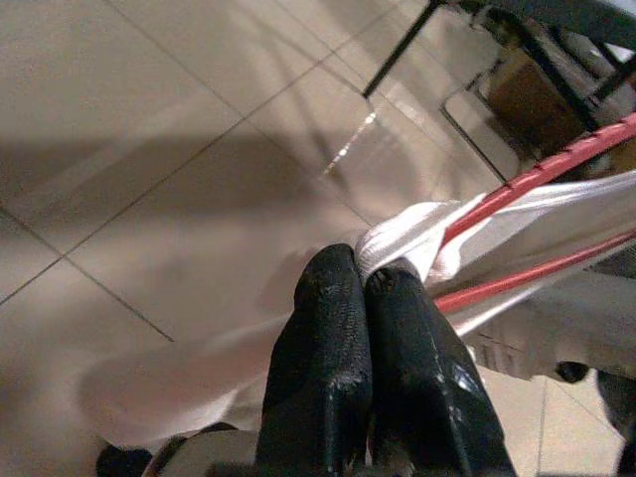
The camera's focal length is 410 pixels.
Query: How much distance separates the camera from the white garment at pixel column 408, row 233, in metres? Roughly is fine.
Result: 0.09 metres
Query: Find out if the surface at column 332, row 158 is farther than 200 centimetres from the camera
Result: No
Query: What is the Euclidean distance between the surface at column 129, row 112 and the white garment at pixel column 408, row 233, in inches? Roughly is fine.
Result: 38 inches
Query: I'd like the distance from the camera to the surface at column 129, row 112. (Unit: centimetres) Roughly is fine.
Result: 90 centimetres
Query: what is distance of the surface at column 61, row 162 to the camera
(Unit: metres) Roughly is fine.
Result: 0.82 metres
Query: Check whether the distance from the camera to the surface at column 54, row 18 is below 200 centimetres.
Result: Yes
